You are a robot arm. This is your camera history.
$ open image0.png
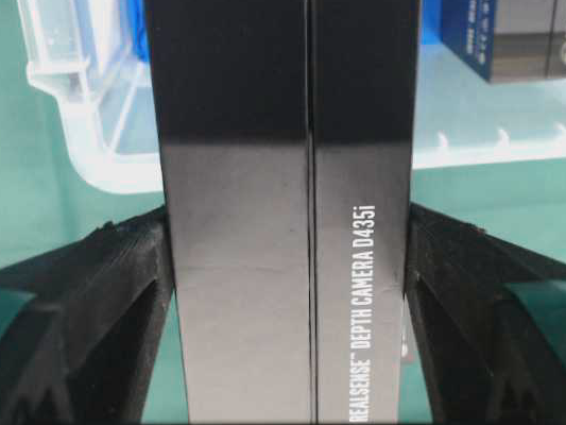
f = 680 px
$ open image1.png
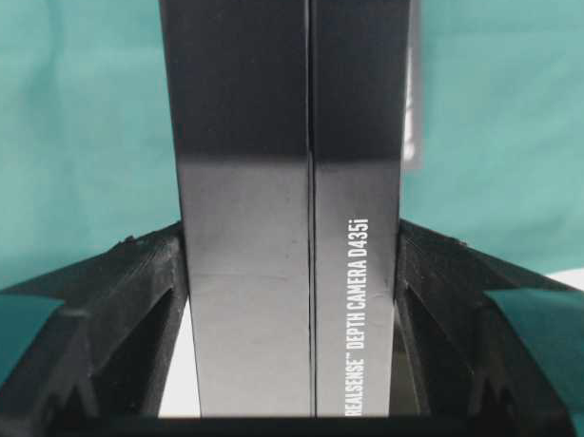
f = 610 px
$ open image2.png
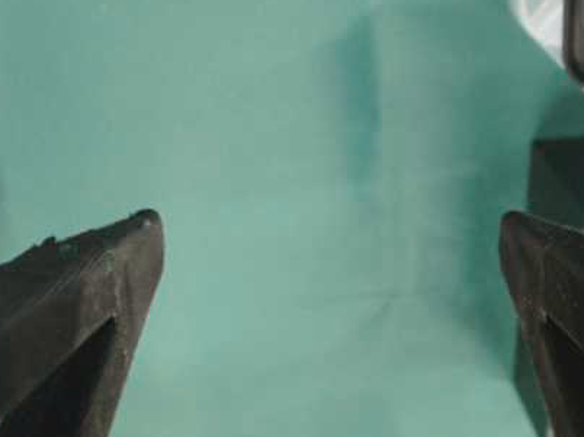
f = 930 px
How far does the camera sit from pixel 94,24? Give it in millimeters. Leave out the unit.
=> 375
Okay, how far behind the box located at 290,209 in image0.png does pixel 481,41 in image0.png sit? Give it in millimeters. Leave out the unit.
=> 218
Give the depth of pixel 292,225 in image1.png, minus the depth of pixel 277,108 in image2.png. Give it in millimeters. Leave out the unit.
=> -251
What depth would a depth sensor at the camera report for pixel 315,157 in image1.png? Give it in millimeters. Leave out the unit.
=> 144
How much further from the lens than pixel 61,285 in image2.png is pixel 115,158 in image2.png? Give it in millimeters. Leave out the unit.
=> 281
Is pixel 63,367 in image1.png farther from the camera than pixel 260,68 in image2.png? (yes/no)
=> No.
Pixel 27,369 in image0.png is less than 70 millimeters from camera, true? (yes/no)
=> No.
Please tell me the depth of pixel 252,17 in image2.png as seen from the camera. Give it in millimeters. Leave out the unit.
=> 381
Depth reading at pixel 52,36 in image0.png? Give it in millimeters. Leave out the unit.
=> 275
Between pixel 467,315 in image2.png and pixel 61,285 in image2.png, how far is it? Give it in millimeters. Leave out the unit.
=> 365
